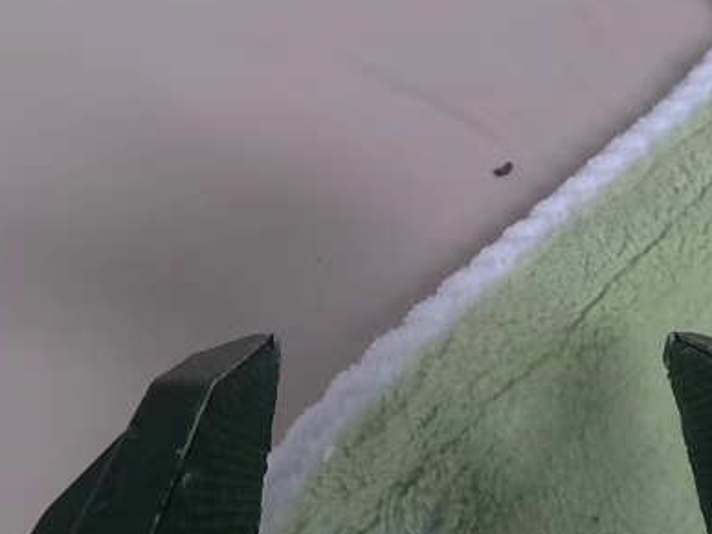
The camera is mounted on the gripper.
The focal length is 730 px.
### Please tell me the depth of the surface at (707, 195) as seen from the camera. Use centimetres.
Approximately 13.0 cm

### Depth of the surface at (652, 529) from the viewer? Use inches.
Approximately 4.1 in

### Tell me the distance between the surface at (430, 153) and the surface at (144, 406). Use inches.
Approximately 4.0 in

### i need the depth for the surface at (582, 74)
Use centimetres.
Approximately 16.8 cm

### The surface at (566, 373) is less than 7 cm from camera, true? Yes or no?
No

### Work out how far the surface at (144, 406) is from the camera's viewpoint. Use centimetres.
Approximately 7.4 cm

